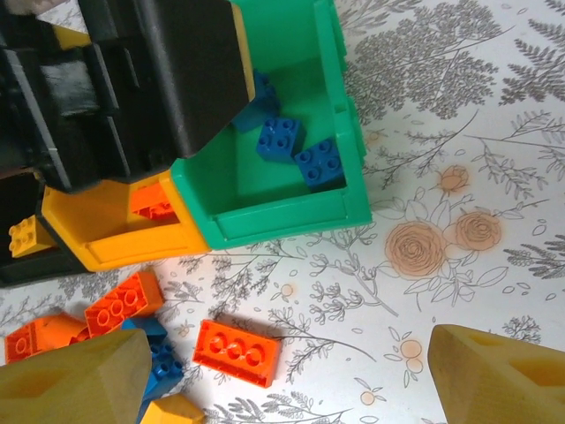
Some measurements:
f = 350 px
Query: Suppose the yellow brick located at [171, 410] stays put and the blue block located at [281, 139] gets nudged toward it. Seen from the camera, does the blue block located at [281, 139] slide left or right?
Result: Left
Query: If I tell someone standing where the camera is to look left of the blue brick located at [263, 108] to find the yellow brick located at [171, 410], is that correct advice?
Result: Yes
Query: If you scatter-plot the objects' pixel coordinates on matplotlib's default y-up axes without inverting them, which of the blue block located at [281, 139] or the yellow brick located at [171, 410] is plotted higher?
Result: The yellow brick
